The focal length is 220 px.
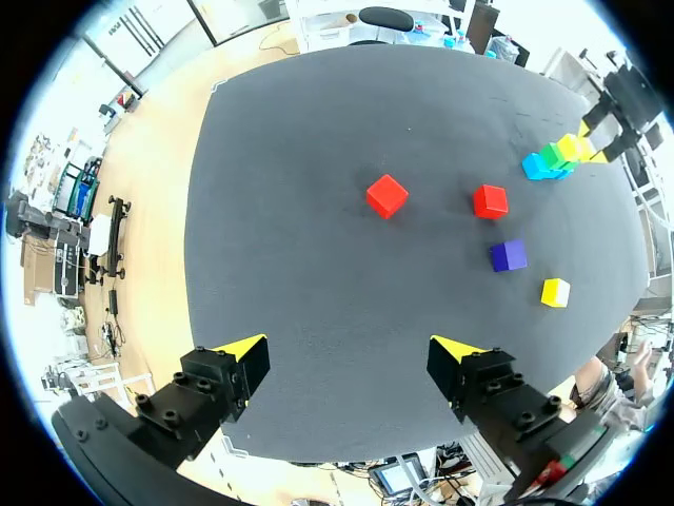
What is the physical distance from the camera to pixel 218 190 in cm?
25.7

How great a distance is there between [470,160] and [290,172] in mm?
232

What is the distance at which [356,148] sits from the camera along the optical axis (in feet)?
0.821

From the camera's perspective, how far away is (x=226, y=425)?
209mm

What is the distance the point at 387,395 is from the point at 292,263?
18.0cm

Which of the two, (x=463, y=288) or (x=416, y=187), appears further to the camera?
(x=416, y=187)

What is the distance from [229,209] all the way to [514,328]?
1.273ft

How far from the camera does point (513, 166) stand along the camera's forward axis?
23.4cm

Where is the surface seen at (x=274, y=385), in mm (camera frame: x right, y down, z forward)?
(-84, 147, 216)

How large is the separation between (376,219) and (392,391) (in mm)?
189

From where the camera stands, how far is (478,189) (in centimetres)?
23.2

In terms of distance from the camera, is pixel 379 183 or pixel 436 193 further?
pixel 436 193

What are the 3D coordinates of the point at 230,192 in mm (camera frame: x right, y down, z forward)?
(-155, -86, 255)

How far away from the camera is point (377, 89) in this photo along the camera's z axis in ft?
0.871

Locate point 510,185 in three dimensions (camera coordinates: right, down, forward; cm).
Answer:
(22.1, -9.9, 23.0)

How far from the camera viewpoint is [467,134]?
24.5 cm

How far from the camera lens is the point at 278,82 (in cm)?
28.3

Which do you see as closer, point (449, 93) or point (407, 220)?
point (407, 220)

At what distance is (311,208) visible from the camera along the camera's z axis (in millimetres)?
242

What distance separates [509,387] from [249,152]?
1.133 feet

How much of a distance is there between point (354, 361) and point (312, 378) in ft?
0.170
